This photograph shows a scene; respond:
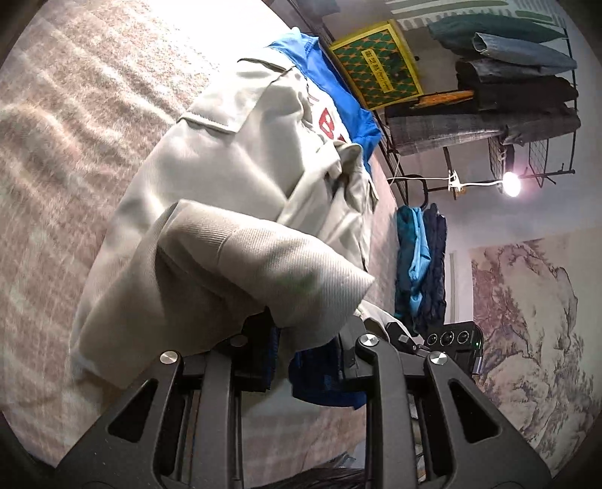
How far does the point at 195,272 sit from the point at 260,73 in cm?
18.0

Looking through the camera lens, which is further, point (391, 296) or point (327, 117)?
point (391, 296)

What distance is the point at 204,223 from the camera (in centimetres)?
8.8

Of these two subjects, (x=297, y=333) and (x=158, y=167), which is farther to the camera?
(x=158, y=167)

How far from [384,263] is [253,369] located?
0.447 metres

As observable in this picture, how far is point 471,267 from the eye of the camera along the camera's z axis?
3.834 ft

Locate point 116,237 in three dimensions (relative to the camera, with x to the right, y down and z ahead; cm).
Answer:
(-10.2, -0.1, 9.7)

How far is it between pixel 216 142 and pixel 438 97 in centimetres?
100.9

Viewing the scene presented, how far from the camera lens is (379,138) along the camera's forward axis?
0.406 m

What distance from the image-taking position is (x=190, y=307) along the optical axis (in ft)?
0.383

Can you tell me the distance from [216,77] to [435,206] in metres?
0.621

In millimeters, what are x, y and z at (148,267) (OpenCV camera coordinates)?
(-79, 14, 100)

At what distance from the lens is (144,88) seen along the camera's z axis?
0.116 meters

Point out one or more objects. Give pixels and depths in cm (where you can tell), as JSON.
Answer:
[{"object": "plaid bed cover", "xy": [75, 124]}, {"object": "beige jacket", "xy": [241, 196], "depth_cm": 16.9}]

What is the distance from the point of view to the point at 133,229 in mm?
105

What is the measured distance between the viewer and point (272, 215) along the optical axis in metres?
0.189

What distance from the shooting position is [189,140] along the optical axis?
0.135 meters

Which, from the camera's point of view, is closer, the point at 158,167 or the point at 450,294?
the point at 158,167
